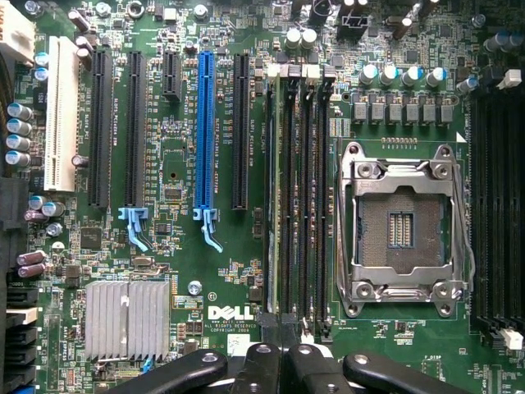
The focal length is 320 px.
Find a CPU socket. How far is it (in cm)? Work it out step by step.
Pixel: (399, 240)
Endpoints: (401, 159), (401, 301)
Size in pixels = 301 − 159 = 142 px
Real size ≈ 8.4 cm
Depth = focal length × real size / size in pixels = 320 × 8.4 / 142 = 18.9 cm
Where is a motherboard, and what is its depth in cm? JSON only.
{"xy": [225, 168], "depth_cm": 19.4}
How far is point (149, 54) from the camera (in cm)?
19.5
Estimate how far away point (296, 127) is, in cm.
19.4
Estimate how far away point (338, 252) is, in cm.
19.1
